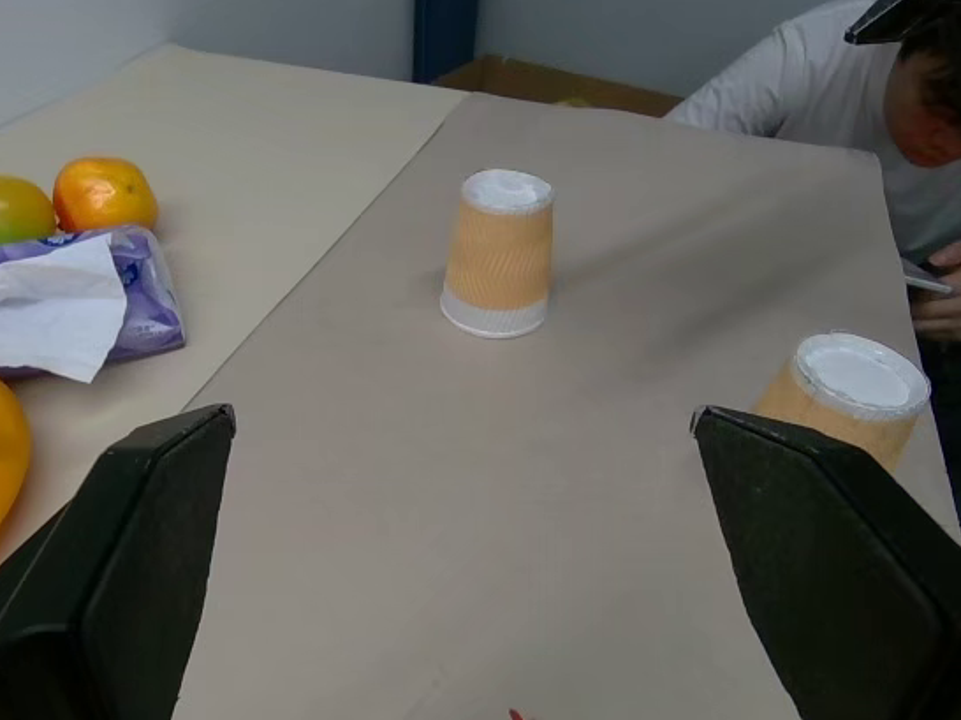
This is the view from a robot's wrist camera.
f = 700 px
The width across the cup seen at [498, 270] works out to 6.0 centimeters.
The longest side of the cup seen at [498, 270] is approximately 10.1 centimeters.
In this image, the depth of the cup seen at [498, 270] is roughly 41.4 centimeters.
